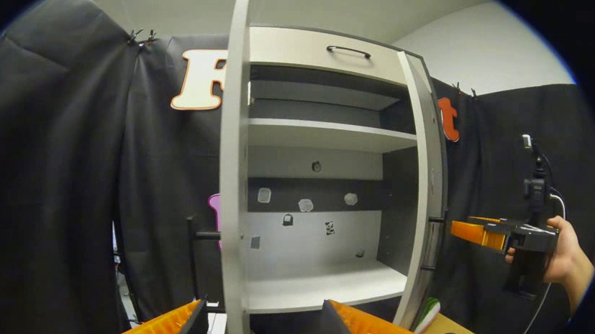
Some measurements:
distance from camera to point (291, 99)? In m, please.
Answer:
Approximately 0.727 m.
Which is nearer to us in this shot, point (93, 146) or point (448, 267)?
Answer:
Point (93, 146) is the nearer one.
whats closer to the camera point (95, 258) or point (130, 233)
Answer:
Closer: point (95, 258)
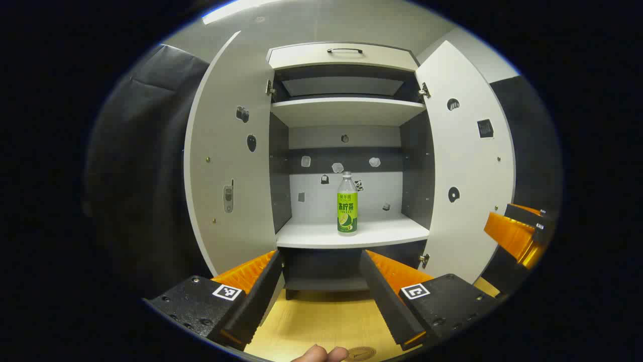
distance from camera to point (366, 80)? In m, please.
Answer:
Approximately 0.468 m.
Which is nearer to us in this shot, point (222, 136) or point (418, 85)?
Answer:
Point (222, 136) is the nearer one.
whats closer to the camera point (416, 201) or point (427, 286)
Answer:
Closer: point (427, 286)
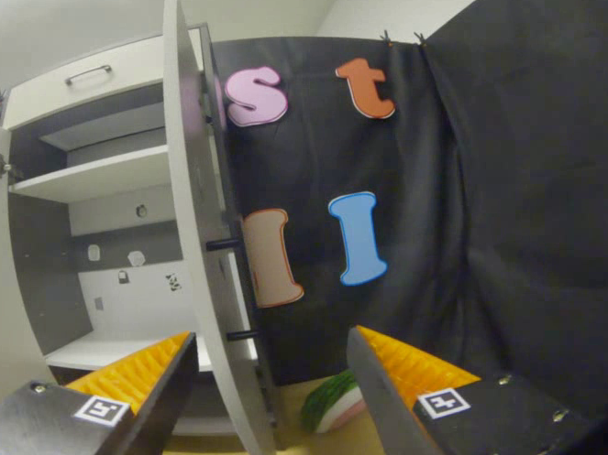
distance from camera to point (372, 102)? In m, please.
Answer:
Approximately 0.902 m.
Which is nearer to us in this shot, point (378, 161) or point (230, 176)?
Answer:
Point (230, 176) is the nearer one.
whats closer to the camera point (64, 262) or point (133, 58)
Answer:
Closer: point (133, 58)
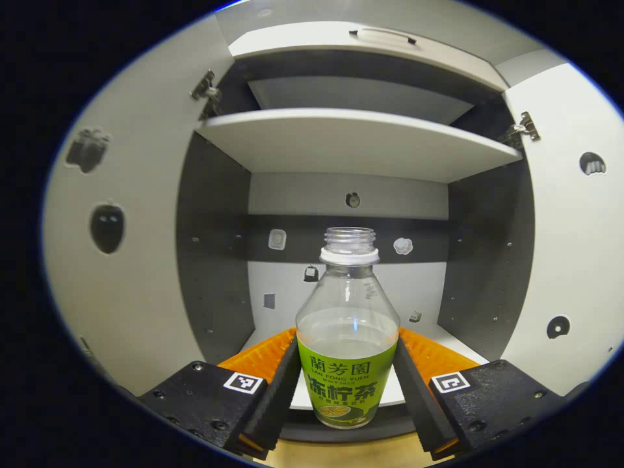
distance from camera to point (355, 126)? In m, please.
Answer:
Approximately 0.225 m.
Which is nearer to us in this shot, point (368, 375) or point (182, 237)?
Answer:
Point (368, 375) is the nearer one.
whats closer to the camera point (385, 229) or point (423, 337)
Answer:
Closer: point (423, 337)
